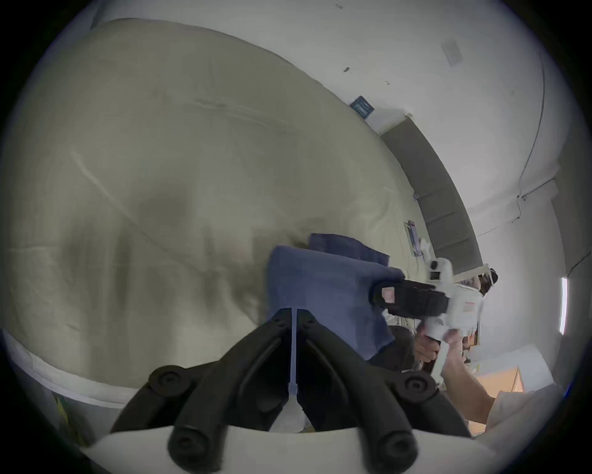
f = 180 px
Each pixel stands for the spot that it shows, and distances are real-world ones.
The spot at (196, 120) and the spot at (166, 176) are 9.7 centimeters apart.
Seen from the camera, the spot at (402, 135) lies at a depth of 97.1 centimeters.
From where the picture was taken, the spot at (370, 113) is about 100.5 centimeters away.
The image puts the spot at (265, 292) at a depth of 16.6 centimeters.
Of the spot at (196, 120) and the spot at (166, 176), the one with the larger depth is the spot at (196, 120).
The distance from the camera to the spot at (429, 119) comes out to 98.5 centimeters.
The scene depth at the spot at (193, 332) is 11.1 centimeters.
